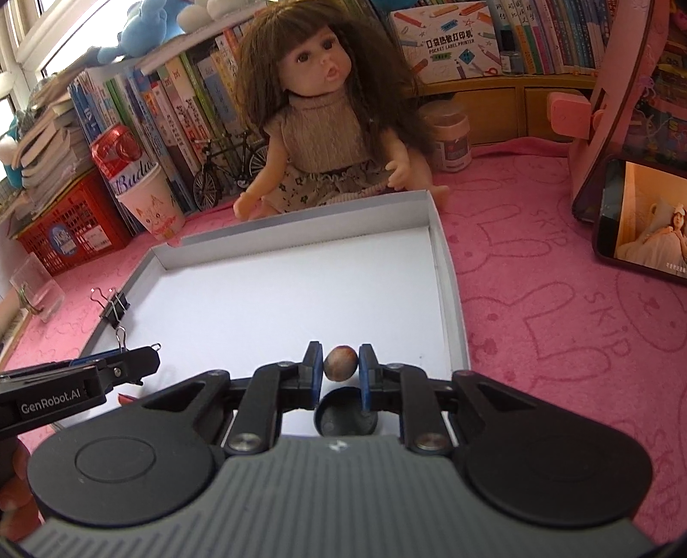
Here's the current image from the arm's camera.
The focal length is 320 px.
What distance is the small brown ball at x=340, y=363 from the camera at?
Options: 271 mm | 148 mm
148 mm

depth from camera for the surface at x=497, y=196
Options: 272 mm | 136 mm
272 mm

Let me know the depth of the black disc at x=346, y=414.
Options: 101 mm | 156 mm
156 mm

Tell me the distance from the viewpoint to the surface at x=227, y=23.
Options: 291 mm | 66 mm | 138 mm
291 mm

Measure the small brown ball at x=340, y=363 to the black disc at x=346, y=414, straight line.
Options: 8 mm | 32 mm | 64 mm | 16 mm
32 mm

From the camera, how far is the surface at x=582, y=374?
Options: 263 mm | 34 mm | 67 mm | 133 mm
133 mm

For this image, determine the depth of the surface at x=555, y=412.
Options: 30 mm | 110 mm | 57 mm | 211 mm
57 mm

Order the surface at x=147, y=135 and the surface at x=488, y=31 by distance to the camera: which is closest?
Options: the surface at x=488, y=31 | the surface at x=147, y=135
the surface at x=488, y=31

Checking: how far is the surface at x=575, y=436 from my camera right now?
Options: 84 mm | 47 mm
47 mm

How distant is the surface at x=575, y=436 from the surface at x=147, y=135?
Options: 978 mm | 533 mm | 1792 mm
533 mm

